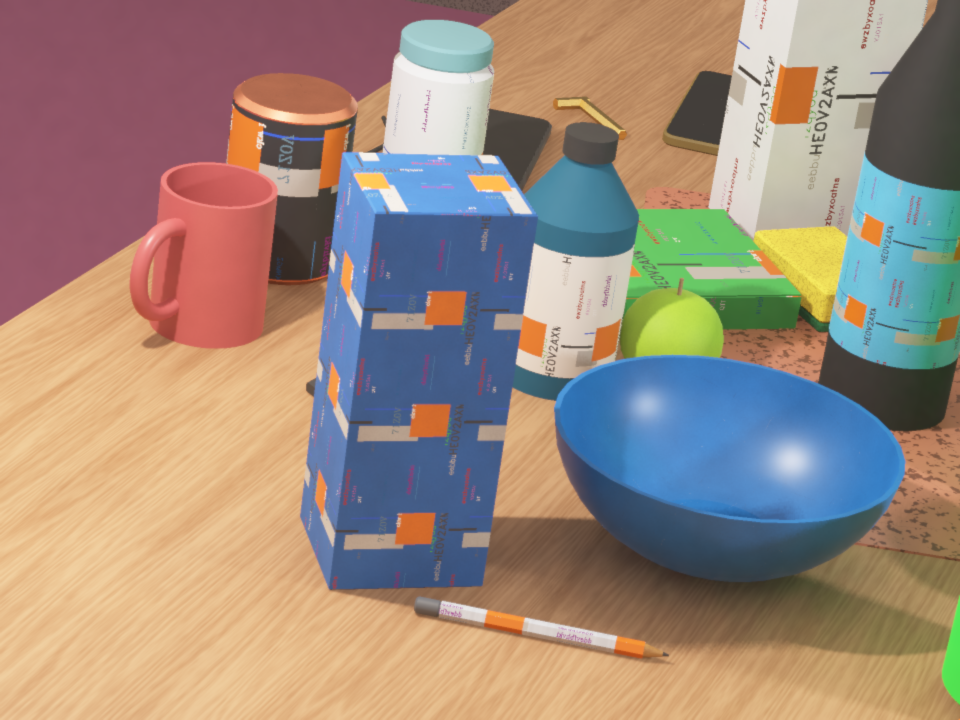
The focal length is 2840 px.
Checking: how far is the bottle at pixel (576, 264) from my camera right now? Tell me briefly. Answer: 1.57 m, roughly.
What's the distance from my viewpoint to the can at pixel (298, 160)? Tell me briefly. Answer: 1.66 m or so.
What's the distance from my viewpoint to the box at pixel (415, 369)? Tell me briefly. Answer: The depth is 1.34 m.
